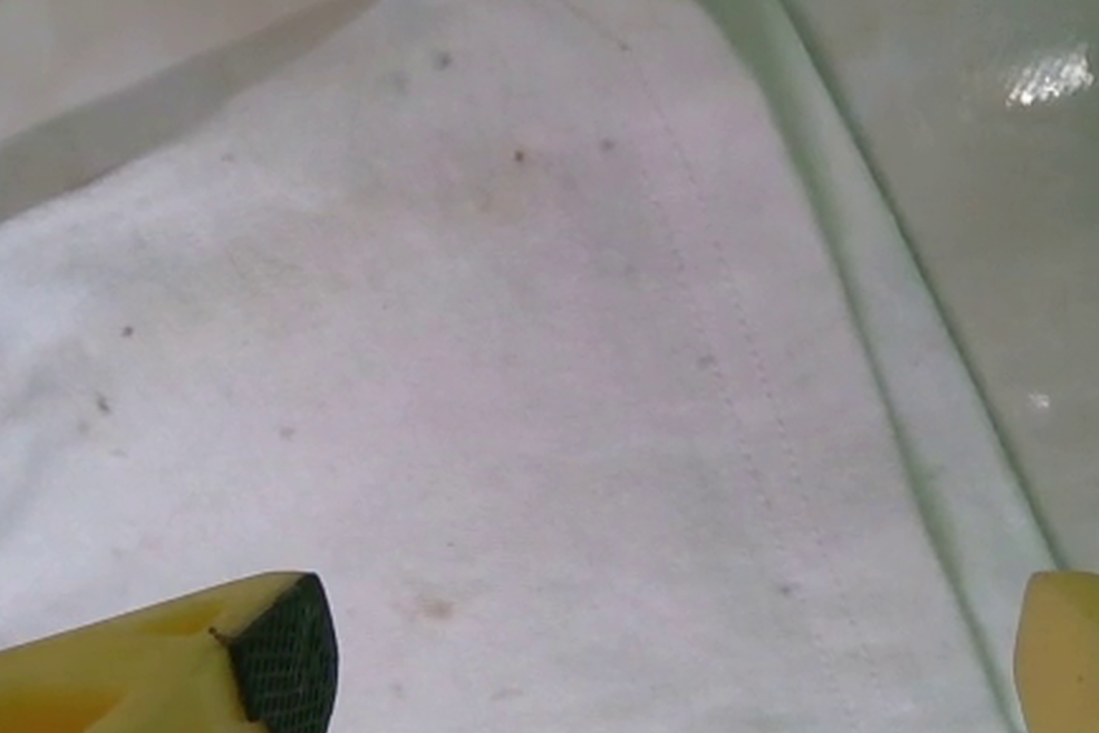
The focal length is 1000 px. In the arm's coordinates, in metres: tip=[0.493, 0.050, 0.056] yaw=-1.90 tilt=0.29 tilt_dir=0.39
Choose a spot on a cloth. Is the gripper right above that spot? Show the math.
Cloth: at (470, 331)
Spot straight below the gripper: (733, 434)
Error right in the image ≈ -0.037 m
Error up in the image ≈ 0.013 m
Image right, in the arm's axes = (cos(yaw), sin(yaw)) = (cos(-1.90), sin(-1.90)) = (-0.323, -0.946)
Image up, in the arm's axes = (-sin(yaw), cos(yaw)) = (0.946, -0.323)
Move = error right × image right + error up × image up = -0.037 × (-0.323, -0.946) + 0.013 × (0.946, -0.323) = (0.024, 0.031) m
Goal = tip + move = (0.493, 0.050) + (0.024, 0.031) = (0.517, 0.081) m
Length of the move = √(0.024² + 0.031²) = 0.039 m
Lined up (within 0.02 m)? 0.039 ≥ 0.02, so no
